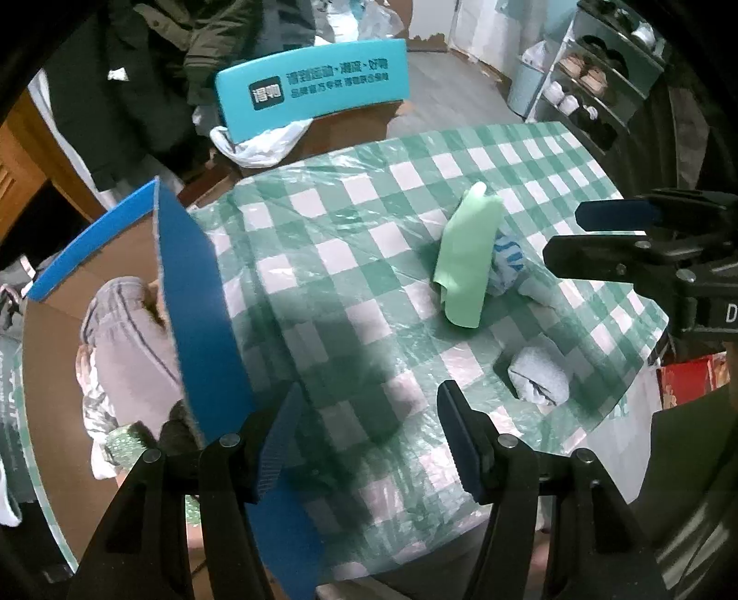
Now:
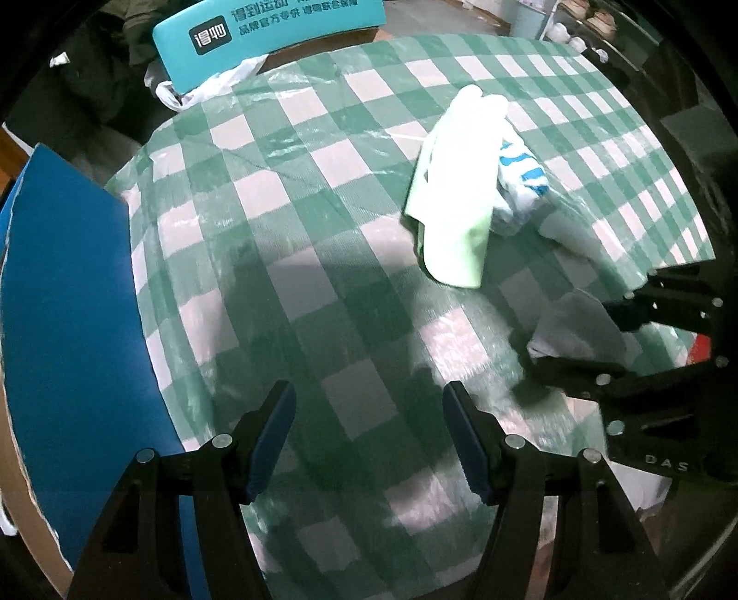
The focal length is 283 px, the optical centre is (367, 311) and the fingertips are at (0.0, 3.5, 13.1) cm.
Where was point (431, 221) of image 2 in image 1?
[451, 287]
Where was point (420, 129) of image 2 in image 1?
[442, 217]
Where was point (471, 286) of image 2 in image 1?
[473, 327]
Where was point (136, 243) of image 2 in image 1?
[229, 277]
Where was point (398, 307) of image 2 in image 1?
[427, 340]
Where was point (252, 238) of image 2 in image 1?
[335, 289]
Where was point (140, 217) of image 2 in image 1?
[232, 257]
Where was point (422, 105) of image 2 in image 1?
[443, 195]
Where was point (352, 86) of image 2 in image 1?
[395, 176]
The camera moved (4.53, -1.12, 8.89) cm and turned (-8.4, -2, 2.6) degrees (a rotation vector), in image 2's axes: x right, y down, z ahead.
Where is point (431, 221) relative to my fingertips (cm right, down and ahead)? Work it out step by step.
Match in image 1: (451, 287)
Lens distortion: small
Without the rotation = (451, 287) rotated by (8.4, 2, -2.6) degrees = (462, 240)
Parallax in x = 462 - 431 = 31 px
Pixels from centre = 462 - 367 = 95 px
Depth = (focal length * move right - pixels from centre * move ahead) / parallax = (283 * 4.53 - 95 * 8.89) / 31 = (1281.99 - 844.55) / 31 = 437.44 / 31 = 14.1 cm
Right of the camera ~ 3.3 cm
Down from the camera ~ -4.7 cm
From the fingertips = (right, down, depth) - fingertips = (3.3, -4.7, 14.1) - (0.0, 3.5, 13.1) = (3.3, -8.2, 1.0) cm
Between the fingers? no
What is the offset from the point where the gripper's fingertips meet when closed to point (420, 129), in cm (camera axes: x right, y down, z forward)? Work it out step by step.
Match in image 1: (442, 217)
Lens distortion: too large to triangulate
Depth ~ 18.0 cm
Right of the camera ~ 4.0 cm
Down from the camera ~ -13.7 cm
From the fingertips = (right, down, depth) - fingertips = (4.0, -13.7, 18.0) - (0.0, 3.5, 13.1) = (4.0, -17.2, 4.9) cm
Between the fingers? no
